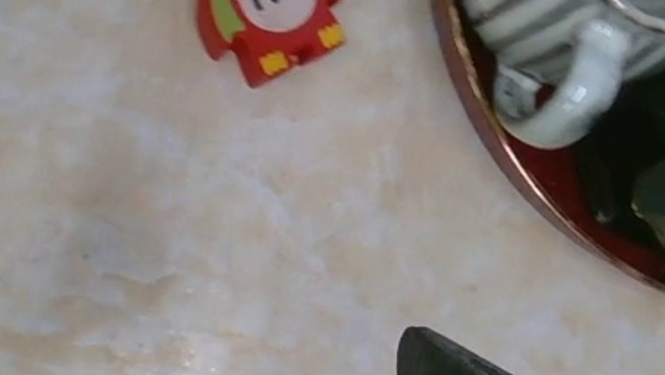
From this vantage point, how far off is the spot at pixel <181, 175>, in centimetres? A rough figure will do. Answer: The spot at pixel <181, 175> sits about 29 centimetres away.
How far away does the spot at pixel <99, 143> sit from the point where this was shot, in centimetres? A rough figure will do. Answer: 28 centimetres or so.
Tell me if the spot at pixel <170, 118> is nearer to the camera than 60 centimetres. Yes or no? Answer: Yes.
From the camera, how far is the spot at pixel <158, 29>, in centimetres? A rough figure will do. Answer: It's 29 centimetres away.
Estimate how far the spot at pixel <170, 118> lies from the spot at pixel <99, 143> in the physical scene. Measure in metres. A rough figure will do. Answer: Looks like 0.03 metres.
